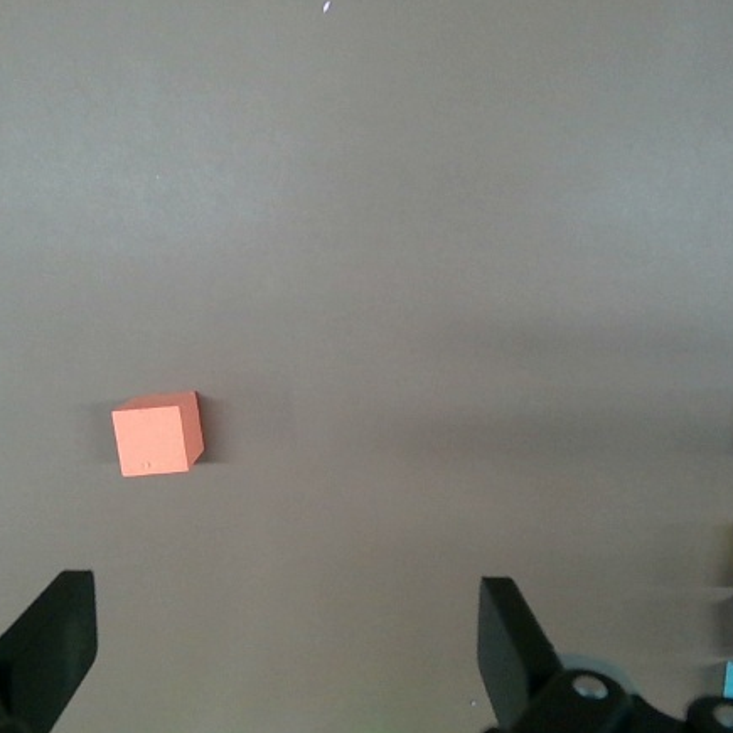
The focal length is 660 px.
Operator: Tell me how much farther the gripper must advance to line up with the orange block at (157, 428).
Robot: I'd say 40.0 cm.
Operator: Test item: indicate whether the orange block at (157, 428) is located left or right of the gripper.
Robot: Easy: left.
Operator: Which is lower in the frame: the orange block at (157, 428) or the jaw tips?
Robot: The jaw tips are lower in the frame.
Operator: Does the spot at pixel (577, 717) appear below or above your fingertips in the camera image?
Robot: The spot at pixel (577, 717) appears below the fingertips in the camera image.
